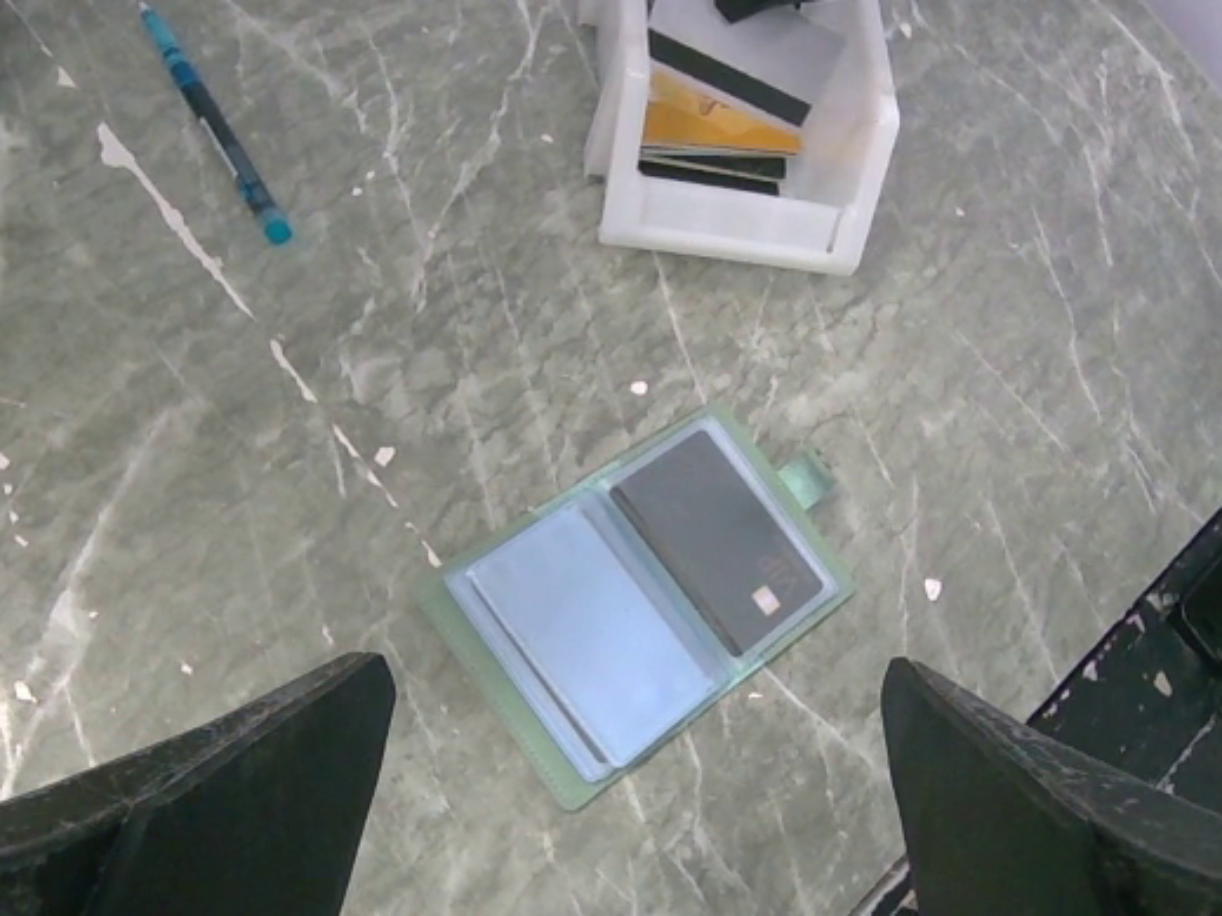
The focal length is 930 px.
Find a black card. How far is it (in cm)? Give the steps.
Position in the image: (686, 500)
Opposite edges: (656, 457), (781, 623)
Apparent span = √((781 − 656)² + (623 − 457)²) = 208 px
Real span ≈ 8.5 cm
Depth = focal length × real span / apparent span = 930 × 8.5 / 208 = 38.0 cm
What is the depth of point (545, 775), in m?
0.342
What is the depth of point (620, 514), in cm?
37.6
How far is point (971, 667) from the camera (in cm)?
41.3
